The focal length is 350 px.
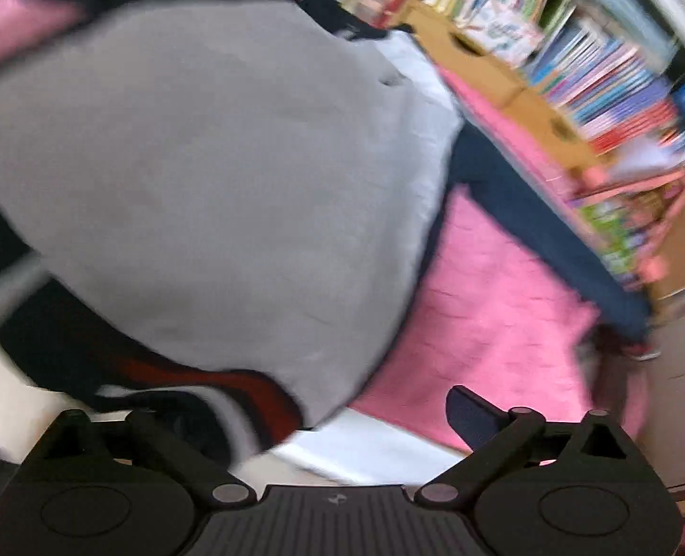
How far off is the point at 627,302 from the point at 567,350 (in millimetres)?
210

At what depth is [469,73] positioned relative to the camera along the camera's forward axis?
509mm

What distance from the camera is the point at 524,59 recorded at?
462mm

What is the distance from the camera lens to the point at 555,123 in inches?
20.10

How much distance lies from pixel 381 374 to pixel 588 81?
25.19 inches

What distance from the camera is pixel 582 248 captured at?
382mm

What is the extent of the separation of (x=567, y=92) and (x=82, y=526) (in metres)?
0.74

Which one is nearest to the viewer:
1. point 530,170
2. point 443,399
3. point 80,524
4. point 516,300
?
point 80,524

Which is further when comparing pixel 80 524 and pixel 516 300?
pixel 516 300

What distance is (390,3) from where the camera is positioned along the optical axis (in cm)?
46.0

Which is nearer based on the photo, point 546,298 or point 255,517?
point 255,517

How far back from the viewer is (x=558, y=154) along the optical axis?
0.54 m

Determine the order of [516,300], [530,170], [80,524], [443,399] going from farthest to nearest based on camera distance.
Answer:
[530,170] → [516,300] → [443,399] → [80,524]

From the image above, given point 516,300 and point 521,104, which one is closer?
point 516,300

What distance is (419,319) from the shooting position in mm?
230

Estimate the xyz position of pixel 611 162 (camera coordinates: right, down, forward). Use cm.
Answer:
(50.2, -22.8, 50.5)

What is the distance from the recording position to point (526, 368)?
0.845 feet

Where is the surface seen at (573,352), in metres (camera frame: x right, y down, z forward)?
(0.239, 0.072, 0.307)

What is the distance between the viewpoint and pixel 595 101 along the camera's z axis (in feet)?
1.56

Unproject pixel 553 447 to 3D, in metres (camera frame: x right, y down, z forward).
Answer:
(0.054, 0.042, 0.072)

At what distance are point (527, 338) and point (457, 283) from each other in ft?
0.28

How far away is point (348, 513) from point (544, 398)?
268 mm

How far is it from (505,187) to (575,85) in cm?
36.9
